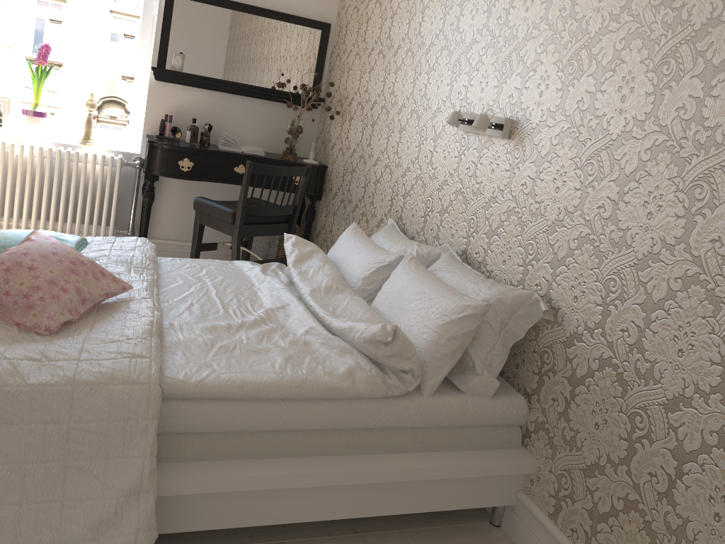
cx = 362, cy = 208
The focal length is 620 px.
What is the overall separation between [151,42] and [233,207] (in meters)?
1.51

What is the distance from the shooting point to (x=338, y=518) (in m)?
1.70

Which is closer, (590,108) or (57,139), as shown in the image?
(590,108)

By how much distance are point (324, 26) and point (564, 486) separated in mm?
3234

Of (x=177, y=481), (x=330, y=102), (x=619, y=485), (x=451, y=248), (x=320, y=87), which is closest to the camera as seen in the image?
(x=177, y=481)

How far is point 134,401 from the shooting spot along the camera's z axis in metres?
1.42

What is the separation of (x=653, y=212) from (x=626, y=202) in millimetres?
98

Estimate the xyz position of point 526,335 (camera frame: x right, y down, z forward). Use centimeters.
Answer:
(52, 40, 198)

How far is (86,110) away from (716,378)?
3.81 meters

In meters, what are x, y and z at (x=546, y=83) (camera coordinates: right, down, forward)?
(0.60, -0.41, 2.03)

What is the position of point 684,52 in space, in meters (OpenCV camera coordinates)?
(0.79, -0.39, 1.54)

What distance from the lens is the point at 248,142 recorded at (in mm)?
4163

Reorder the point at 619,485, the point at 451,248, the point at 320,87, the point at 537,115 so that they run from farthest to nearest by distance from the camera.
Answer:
the point at 320,87
the point at 451,248
the point at 537,115
the point at 619,485

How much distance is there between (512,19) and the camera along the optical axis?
225 cm

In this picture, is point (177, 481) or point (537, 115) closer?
point (177, 481)

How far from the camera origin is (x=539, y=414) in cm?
188

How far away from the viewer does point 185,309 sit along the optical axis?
6.58 ft

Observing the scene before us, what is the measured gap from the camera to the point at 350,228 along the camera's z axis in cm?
280

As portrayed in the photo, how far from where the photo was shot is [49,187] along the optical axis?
369 cm

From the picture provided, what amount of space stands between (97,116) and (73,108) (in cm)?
15

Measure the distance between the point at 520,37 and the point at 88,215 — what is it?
9.10 ft

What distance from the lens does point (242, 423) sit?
1601mm

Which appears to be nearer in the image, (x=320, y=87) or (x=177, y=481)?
(x=177, y=481)
